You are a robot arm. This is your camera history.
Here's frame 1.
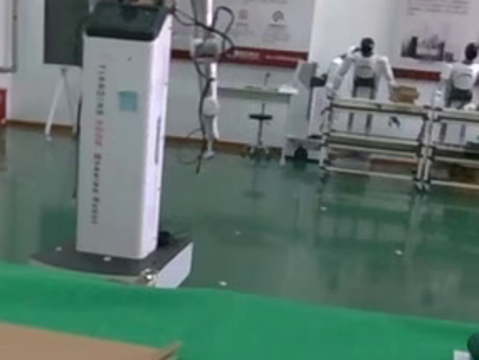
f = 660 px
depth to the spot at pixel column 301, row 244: 4.09 meters
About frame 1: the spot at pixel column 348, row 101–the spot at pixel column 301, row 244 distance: 2.75 meters
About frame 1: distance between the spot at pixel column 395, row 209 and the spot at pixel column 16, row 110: 4.40 meters
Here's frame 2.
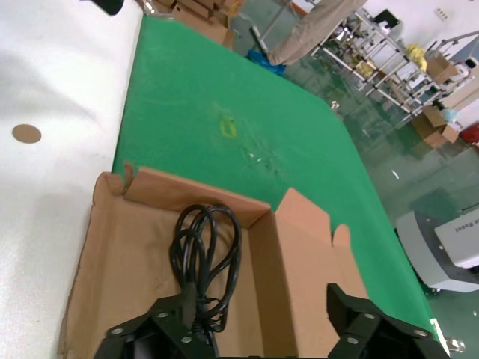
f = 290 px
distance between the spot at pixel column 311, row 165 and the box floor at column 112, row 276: 0.45 meters
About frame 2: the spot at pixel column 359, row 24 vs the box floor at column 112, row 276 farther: the spot at pixel column 359, row 24
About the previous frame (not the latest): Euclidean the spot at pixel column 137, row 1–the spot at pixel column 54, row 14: 4.69 meters
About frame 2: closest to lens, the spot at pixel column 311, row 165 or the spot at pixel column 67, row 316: the spot at pixel column 67, row 316
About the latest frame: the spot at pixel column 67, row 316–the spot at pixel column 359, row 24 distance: 4.74 meters
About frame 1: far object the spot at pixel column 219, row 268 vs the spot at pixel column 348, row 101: the spot at pixel column 348, row 101
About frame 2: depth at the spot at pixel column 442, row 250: 1.97 meters
